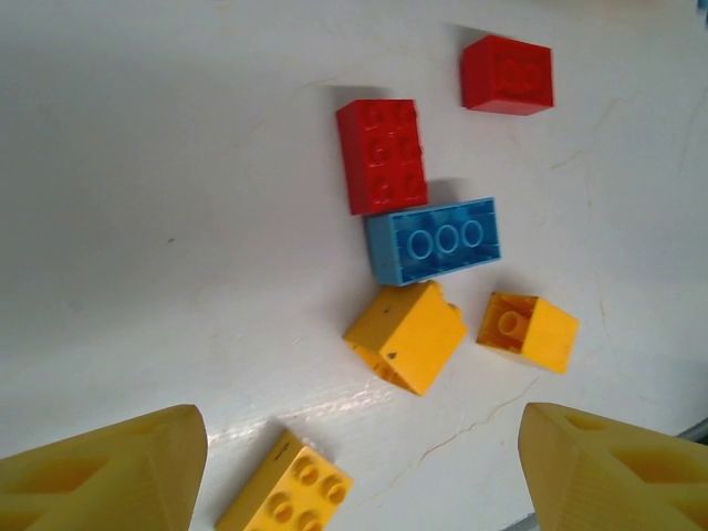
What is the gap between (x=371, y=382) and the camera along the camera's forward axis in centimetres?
20.9

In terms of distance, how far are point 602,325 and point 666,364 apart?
0.097 m

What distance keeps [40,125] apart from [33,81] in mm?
14

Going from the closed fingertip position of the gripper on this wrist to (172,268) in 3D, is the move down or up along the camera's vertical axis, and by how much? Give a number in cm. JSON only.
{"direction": "up", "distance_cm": 3.4}

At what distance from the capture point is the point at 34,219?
144 mm

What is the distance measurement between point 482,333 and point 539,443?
16.2 cm

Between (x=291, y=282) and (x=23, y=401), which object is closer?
(x=23, y=401)

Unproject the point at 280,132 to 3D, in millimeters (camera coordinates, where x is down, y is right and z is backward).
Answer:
(-56, -31, -184)

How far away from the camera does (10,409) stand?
0.142m

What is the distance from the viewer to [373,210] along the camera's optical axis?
186 mm

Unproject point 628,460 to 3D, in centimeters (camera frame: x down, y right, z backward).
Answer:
(3.2, 4.4, -6.9)

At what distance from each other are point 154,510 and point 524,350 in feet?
0.614

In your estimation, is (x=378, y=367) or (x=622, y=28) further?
(x=622, y=28)

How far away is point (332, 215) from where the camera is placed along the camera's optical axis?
7.77 inches

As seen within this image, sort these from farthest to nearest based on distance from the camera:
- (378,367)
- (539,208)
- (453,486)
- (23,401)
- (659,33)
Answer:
(659,33) → (539,208) → (453,486) → (378,367) → (23,401)

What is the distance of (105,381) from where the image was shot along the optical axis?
155 millimetres

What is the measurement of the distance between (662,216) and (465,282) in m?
0.213

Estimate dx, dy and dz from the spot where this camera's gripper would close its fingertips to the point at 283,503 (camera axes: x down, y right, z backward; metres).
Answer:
(0.056, -0.029, -0.071)

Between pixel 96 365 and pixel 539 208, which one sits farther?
pixel 539 208

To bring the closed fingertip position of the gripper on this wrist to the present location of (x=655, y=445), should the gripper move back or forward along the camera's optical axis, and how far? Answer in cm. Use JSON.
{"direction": "back", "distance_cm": 2.3}

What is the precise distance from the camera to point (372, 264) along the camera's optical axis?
0.208 metres

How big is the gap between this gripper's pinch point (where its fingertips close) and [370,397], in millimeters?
120

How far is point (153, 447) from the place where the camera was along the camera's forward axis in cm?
7.4

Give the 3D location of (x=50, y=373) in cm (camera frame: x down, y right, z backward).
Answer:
(3.7, -10.4, -14.7)

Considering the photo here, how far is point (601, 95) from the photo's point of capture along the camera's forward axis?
296mm

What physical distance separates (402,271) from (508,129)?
12.0 cm

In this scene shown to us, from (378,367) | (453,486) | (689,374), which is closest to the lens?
(378,367)
